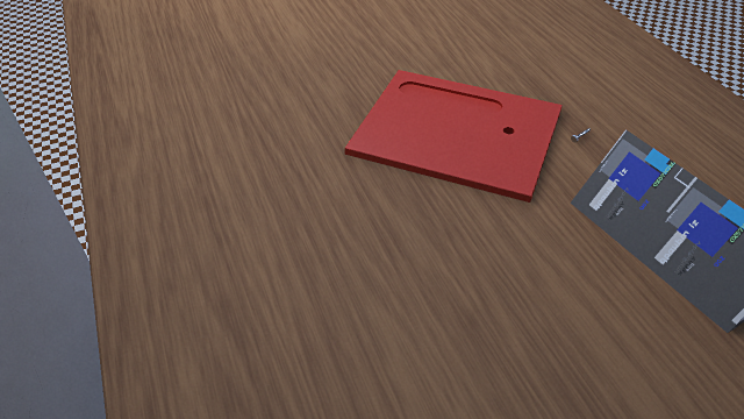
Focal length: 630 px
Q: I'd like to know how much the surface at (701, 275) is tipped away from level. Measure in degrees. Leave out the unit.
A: 53
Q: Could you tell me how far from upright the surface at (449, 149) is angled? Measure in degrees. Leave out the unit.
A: 90
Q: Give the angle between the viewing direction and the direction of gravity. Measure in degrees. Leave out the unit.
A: 45
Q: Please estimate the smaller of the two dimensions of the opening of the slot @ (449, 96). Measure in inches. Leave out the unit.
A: 1.0
